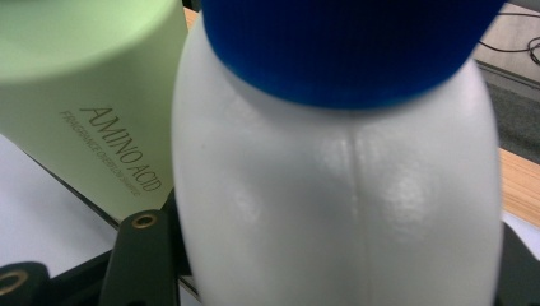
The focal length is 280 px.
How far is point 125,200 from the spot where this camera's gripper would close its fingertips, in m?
0.078

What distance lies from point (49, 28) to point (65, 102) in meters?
0.019

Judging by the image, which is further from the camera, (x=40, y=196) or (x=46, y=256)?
(x=40, y=196)

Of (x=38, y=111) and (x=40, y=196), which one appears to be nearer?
(x=38, y=111)

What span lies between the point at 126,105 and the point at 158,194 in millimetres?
44

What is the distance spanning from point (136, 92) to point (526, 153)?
4.723 ft

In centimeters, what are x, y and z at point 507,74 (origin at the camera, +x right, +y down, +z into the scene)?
(112.7, -36.9, 130.1)

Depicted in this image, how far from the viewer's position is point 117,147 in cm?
9.8

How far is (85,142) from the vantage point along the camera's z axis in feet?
0.298

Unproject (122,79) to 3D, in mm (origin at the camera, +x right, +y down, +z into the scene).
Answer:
(-43, -21, 81)

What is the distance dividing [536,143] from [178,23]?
150.0 cm

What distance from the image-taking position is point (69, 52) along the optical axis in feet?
0.234

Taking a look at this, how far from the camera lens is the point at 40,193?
24.5 centimetres

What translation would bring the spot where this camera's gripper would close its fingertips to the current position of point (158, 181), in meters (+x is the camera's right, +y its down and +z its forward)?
(-0.056, 0.006, 0.006)

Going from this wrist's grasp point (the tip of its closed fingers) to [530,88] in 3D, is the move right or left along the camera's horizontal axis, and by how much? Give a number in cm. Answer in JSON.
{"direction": "right", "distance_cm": 118.6}

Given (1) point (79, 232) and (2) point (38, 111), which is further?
(1) point (79, 232)

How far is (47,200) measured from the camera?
0.242 meters

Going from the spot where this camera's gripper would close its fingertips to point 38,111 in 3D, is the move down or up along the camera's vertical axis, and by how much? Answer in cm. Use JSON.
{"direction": "up", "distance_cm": 1.8}

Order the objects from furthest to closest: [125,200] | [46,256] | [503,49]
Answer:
[503,49] → [46,256] → [125,200]

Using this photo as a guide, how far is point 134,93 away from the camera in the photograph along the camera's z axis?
0.086 metres

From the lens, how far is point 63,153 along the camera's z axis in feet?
0.307

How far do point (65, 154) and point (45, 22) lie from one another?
4.2 centimetres

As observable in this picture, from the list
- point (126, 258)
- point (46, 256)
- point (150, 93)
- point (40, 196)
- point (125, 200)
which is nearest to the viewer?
point (126, 258)

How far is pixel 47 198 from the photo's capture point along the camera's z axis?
24.3cm

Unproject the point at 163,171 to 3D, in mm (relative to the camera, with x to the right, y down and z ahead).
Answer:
(-47, 8, 121)

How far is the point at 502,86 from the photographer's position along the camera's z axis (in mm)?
1259

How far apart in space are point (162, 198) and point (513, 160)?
366 mm
